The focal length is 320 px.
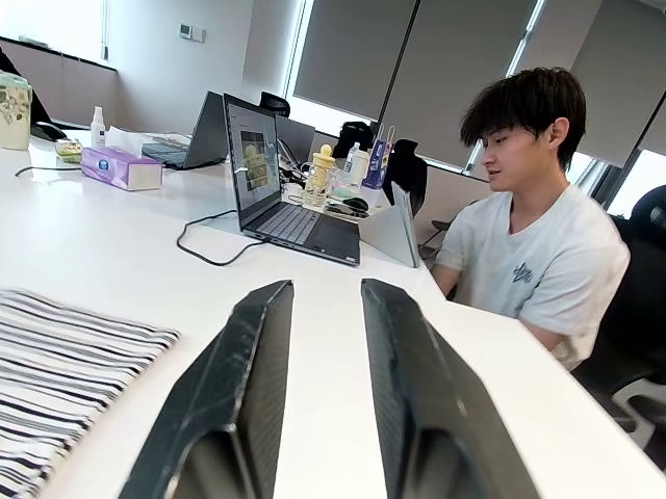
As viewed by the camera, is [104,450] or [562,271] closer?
[104,450]

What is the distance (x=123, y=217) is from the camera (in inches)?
21.32

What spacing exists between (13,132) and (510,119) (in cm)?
108.0

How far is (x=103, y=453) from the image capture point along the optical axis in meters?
0.207

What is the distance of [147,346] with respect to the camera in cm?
29.9

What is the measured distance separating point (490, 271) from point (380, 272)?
342 mm

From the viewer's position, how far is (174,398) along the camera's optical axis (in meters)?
0.057

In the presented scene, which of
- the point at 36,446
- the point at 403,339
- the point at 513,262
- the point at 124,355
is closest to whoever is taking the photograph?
the point at 403,339

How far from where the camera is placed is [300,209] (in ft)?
2.886

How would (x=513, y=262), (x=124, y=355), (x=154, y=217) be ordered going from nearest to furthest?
(x=124, y=355), (x=154, y=217), (x=513, y=262)

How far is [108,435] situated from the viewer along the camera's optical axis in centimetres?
21.9

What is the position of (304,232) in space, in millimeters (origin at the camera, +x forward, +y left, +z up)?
(700, 60, 78)

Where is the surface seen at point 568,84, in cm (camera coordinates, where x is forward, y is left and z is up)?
(66.5, -50.3, 38.8)

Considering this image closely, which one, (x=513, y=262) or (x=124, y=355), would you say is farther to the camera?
(x=513, y=262)

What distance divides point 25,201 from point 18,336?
35.2 cm

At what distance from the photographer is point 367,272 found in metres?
0.626

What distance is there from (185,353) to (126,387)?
2.22 inches

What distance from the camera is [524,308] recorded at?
73.2 cm

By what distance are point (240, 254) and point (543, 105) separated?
0.691m

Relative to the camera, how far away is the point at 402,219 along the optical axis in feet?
2.576

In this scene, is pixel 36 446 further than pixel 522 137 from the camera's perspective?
No

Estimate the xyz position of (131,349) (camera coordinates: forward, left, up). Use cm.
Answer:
(29.2, 18.4, -7.6)

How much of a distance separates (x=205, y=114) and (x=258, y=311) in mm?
1026
